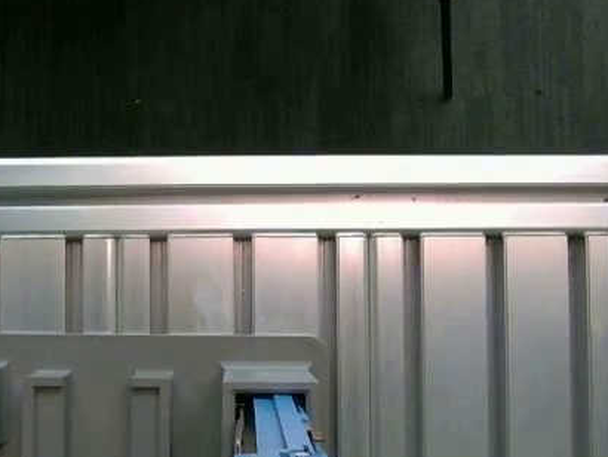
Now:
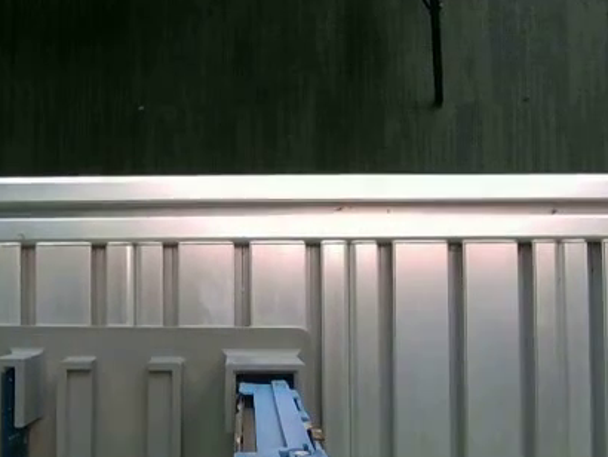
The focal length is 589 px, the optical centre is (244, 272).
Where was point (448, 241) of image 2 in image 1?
[486, 233]
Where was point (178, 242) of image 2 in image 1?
[168, 235]
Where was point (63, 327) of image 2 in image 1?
[30, 335]
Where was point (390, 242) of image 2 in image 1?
[418, 235]
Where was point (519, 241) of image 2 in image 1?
[569, 233]
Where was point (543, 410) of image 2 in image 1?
[598, 432]
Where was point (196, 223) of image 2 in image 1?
[189, 212]
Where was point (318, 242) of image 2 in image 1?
[332, 235]
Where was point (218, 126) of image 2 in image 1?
[218, 120]
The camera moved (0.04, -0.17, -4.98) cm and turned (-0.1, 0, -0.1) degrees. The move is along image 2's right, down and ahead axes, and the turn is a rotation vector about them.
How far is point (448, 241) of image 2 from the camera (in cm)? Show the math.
Same point in image 1: (486, 233)
Lens distortion: small
Corrected for the turn = (486, 233) rotated by (0.1, 0, 0.1) degrees = (486, 232)
Parallax in x = 486 − 448 = 38 px
Pixels from centre = 486 − 244 = 242 px
Depth = (focal length × move right − pixels from centre × move ahead) ÷ parallax = (589 × 0.04 − 242 × (-4.98)) ÷ 38 = (23.56 − (-1205.16)) ÷ 38 = 1228.72 ÷ 38 = 32.3 cm
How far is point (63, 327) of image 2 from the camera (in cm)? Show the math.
Same point in image 1: (30, 335)
Lens distortion: small
Corrected for the turn = (30, 335) rotated by (0.1, 0, 0.1) degrees = (30, 334)
Parallax in x = 30 − 63 = -33 px
Pixels from centre = 30 − 244 = -214 px
Depth = (focal length × move right − pixels from centre × move ahead) ÷ parallax = (589 × 0.04 − (-214) × (-4.98)) ÷ (-33) = (23.56 − 1065.72) ÷ (-33) = -1042.16 ÷ (-33) = 31.6 cm
